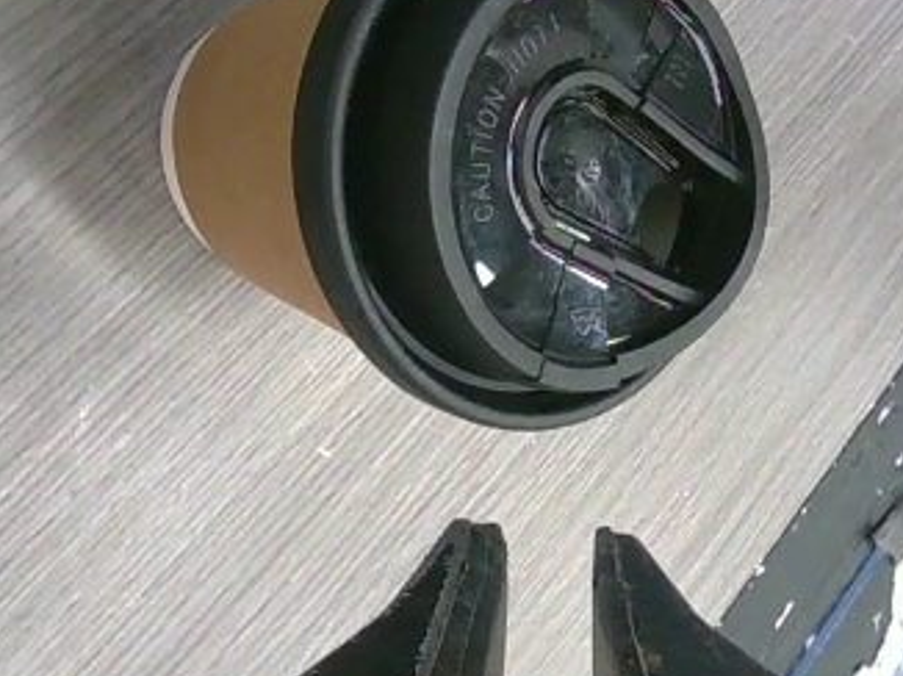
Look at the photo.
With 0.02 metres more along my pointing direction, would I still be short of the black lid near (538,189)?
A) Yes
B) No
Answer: A
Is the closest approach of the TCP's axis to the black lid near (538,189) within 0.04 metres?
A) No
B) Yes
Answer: B
